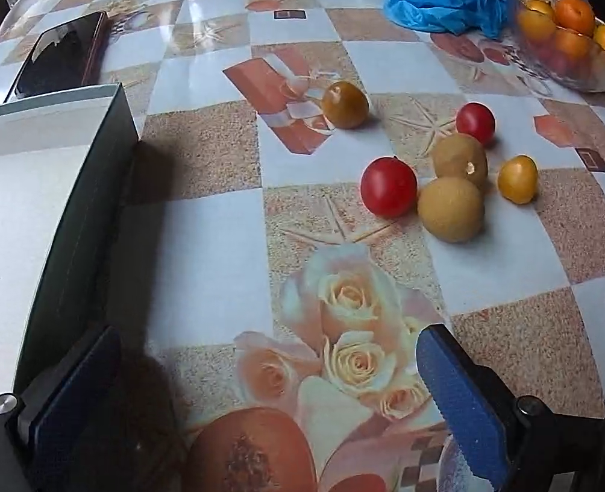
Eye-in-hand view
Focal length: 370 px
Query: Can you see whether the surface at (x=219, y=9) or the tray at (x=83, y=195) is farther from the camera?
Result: surface at (x=219, y=9)
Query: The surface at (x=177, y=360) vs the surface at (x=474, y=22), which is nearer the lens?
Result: surface at (x=177, y=360)
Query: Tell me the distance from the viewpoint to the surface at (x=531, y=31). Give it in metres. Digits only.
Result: 0.207
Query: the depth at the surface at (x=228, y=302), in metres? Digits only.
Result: 0.129
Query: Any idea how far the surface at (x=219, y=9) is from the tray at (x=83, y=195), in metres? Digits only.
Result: 0.241
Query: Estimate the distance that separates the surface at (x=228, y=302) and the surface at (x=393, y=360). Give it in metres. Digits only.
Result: 0.061
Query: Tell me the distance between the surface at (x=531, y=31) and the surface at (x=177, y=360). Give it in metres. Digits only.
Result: 0.308
